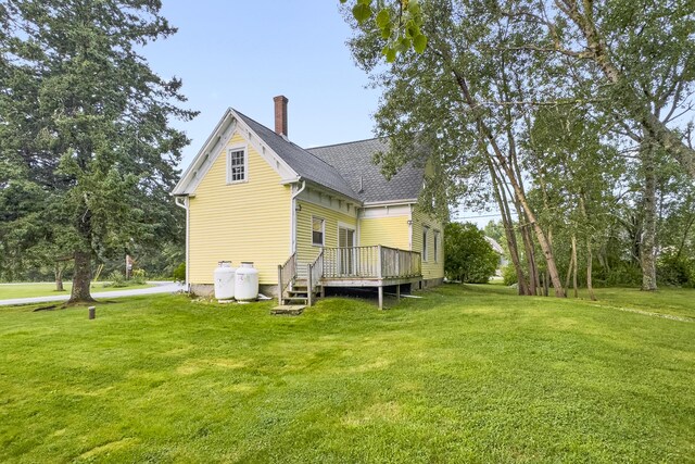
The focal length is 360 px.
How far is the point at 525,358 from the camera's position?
527 centimetres

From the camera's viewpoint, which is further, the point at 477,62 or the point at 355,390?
the point at 477,62

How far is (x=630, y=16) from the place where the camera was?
651cm

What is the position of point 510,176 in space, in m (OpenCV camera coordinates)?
(6.55, -2.22, 14.41)

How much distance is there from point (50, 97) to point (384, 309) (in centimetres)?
1582

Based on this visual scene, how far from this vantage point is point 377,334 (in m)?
7.72

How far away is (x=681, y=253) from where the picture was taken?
24.0 m

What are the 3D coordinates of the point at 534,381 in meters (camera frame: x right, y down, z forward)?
(2.24, 1.79, 4.31)

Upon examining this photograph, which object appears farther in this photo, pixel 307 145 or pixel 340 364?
pixel 307 145

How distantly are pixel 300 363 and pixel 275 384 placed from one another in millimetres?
993

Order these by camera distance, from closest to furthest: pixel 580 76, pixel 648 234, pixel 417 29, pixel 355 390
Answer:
pixel 417 29 → pixel 355 390 → pixel 580 76 → pixel 648 234

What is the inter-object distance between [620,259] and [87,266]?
31.2 metres

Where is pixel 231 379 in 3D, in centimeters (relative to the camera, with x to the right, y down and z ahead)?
(-159, 203, 496)

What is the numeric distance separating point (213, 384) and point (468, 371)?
133 inches

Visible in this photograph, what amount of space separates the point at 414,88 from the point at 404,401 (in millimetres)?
11183

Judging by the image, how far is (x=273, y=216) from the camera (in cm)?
1231

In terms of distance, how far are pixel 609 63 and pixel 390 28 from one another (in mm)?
7604

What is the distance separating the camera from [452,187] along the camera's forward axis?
14625 mm

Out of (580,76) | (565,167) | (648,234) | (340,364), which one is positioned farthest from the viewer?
(648,234)

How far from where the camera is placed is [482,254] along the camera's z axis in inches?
905

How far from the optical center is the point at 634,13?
645 centimetres

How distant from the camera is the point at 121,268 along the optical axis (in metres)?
42.0

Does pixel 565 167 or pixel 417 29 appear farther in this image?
pixel 565 167
